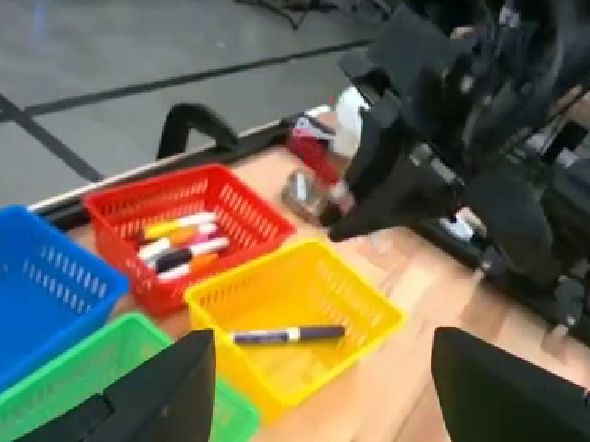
[request] Compute the distance from the fingertips to the marker near (308, 332). I need it in inches. Number only.
[reply] 12.7
